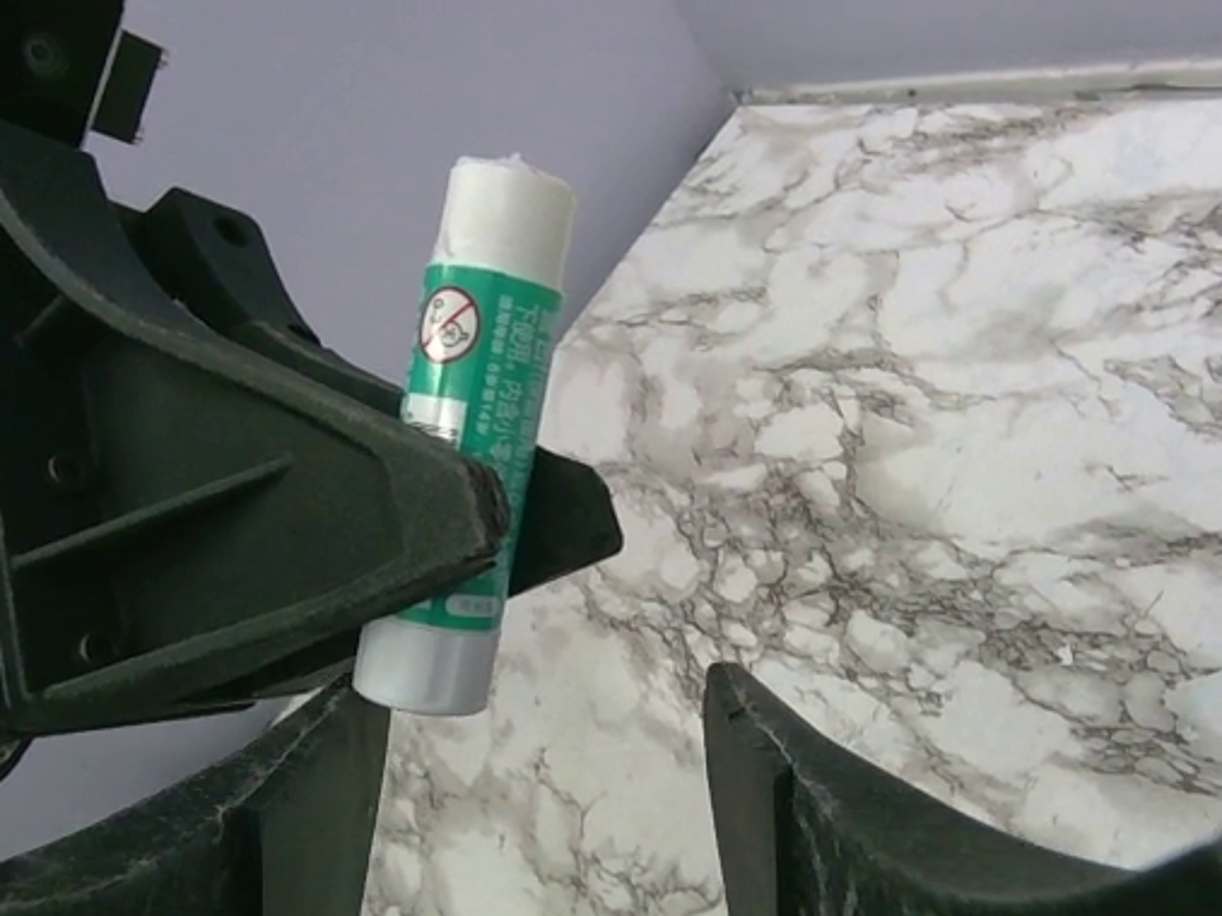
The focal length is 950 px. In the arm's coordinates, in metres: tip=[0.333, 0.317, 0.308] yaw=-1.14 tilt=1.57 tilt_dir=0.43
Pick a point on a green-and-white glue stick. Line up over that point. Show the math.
Green-and-white glue stick: at (478, 386)
Where the gripper would land: (541, 687)
Gap right in the image: about 0.022 m (measured parallel to the ground, though from here the point appears left of the landing spot)
Gap up in the image: about 0.016 m
Image right, in the arm's axes = (cos(yaw), sin(yaw)) = (cos(-1.14), sin(-1.14)) = (0.418, -0.909)
Image up, in the arm's axes = (-sin(yaw), cos(yaw)) = (0.909, 0.418)
Move = gap right * image right + gap up * image up = 0.022 * (0.418, -0.909) + 0.016 * (0.909, 0.418) = (0.024, -0.013) m
New position = tip + move = (0.333, 0.317) + (0.024, -0.013) = (0.357, 0.304) m
Distance to move = sqrt(0.024^2 + (-0.013)^2) = 0.027 m
Lined up to begin with (within 0.02 m)? 0.027 >= 0.02, so no
